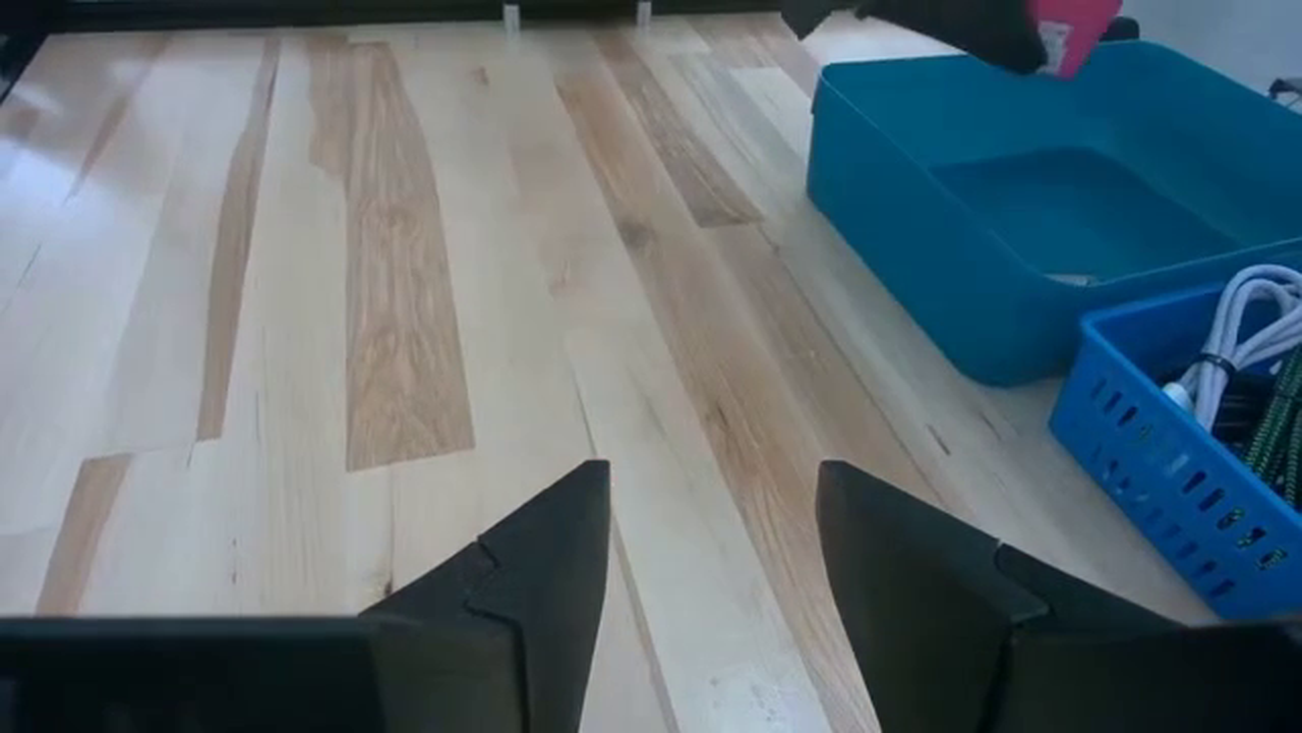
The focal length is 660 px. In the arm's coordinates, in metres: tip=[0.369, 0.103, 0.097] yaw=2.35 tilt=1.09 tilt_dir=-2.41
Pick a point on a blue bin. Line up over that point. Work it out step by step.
Blue bin: at (1038, 200)
Spot straight below the gripper: (653, 697)
Gap right in the image ~ 0.238 m
Gap up in the image ~ 0.292 m
Image right, in the arm's axes = (cos(yaw), sin(yaw)) = (cos(2.35), sin(2.35)) = (-0.703, 0.711)
Image up, in the arm's axes = (-sin(yaw), cos(yaw)) = (-0.711, -0.703)
Move = gap right * image right + gap up * image up = 0.238 * (-0.703, 0.711) + 0.292 * (-0.711, -0.703) = (-0.375, -0.036) m
Goal = tip + move = (0.369, 0.103) + (-0.375, -0.036) = (-0.006, 0.067) m
Distance to move = sqrt((-0.375)**2 + (-0.036)**2) = 0.377 m
Lined up before moving (within 0.02 m)? 0.377 >= 0.02, so no
